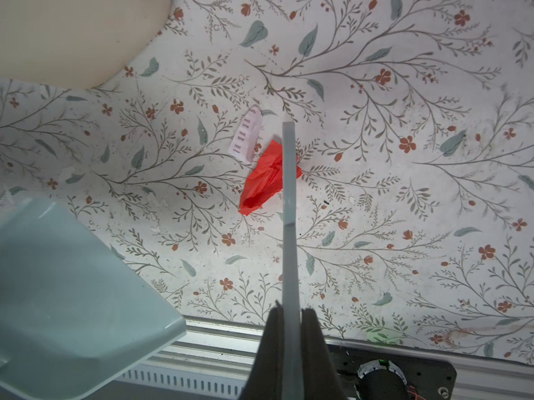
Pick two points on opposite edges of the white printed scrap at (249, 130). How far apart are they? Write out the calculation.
Real span ~ 6.3 cm
Edges: (238, 159), (258, 108)
Span in the image = sqrt((258 - 238)**2 + (159 - 108)**2) = 55 px
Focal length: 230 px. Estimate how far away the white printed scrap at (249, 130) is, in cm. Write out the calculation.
Depth = focal length * real span / span in the image = 230 * 6.3 / 55 = 26.3 cm
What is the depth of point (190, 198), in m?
0.297
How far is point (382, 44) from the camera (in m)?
0.243
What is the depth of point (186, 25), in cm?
25.6
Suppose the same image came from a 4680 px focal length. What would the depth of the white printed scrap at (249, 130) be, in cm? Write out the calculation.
Depth = focal length * real span / span in the image = 4680 * 6.3 / 55 = 536.1 cm
